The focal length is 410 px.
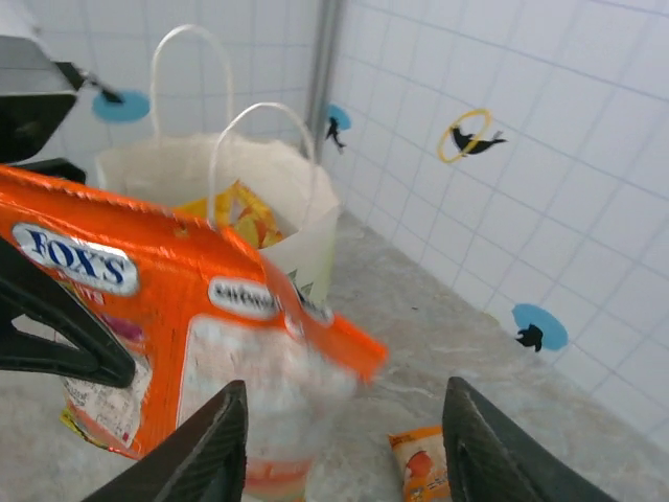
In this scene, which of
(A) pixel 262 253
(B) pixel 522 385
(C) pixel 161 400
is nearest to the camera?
(C) pixel 161 400

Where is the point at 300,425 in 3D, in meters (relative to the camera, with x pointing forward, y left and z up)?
(0.136, 0.013, -0.058)

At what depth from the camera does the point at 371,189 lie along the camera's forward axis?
82.2cm

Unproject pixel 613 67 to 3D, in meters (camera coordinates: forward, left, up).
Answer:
(0.469, -0.318, 0.213)

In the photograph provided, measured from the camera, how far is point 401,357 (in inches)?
22.36

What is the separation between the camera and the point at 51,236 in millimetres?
118

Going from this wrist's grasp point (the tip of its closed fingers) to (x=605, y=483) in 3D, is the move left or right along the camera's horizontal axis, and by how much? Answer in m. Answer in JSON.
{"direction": "right", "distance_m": 0.306}

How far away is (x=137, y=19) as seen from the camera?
0.57 meters

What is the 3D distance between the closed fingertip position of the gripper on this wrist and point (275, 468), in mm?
74

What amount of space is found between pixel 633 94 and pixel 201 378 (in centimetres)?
55.1

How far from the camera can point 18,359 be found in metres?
0.16

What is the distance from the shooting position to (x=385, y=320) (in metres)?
0.62

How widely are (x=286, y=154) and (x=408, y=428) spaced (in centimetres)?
34.3

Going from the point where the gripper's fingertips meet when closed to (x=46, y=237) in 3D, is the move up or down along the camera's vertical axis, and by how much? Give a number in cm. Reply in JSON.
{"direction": "up", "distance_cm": 3.9}

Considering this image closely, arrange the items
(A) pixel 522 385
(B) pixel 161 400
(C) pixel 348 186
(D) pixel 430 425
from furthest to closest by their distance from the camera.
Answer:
(C) pixel 348 186, (A) pixel 522 385, (D) pixel 430 425, (B) pixel 161 400

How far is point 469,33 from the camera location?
58.3cm

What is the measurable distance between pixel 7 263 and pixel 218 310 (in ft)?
0.29

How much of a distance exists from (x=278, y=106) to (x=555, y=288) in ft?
1.92

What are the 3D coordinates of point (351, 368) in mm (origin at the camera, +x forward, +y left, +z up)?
(124, -4, -36)

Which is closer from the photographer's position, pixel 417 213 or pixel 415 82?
pixel 415 82

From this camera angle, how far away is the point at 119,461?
0.40 m

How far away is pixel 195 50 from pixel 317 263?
0.49 meters

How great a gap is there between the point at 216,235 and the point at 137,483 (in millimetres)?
66

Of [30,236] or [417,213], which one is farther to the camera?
[417,213]

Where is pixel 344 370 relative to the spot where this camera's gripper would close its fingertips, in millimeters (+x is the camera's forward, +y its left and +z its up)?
(28, 0, -1)

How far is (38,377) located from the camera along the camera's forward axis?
17.85 inches

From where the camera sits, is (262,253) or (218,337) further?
(262,253)
